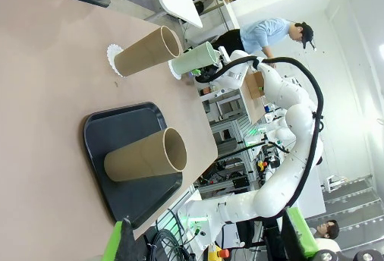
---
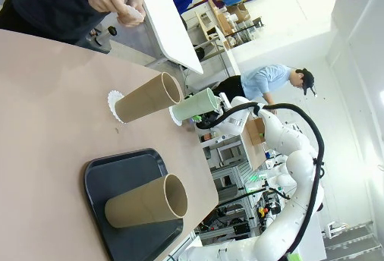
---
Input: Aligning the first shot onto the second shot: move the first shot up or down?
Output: down
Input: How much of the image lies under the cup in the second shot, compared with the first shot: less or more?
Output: less
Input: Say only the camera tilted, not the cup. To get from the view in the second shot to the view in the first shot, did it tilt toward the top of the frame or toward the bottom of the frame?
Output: toward the bottom of the frame
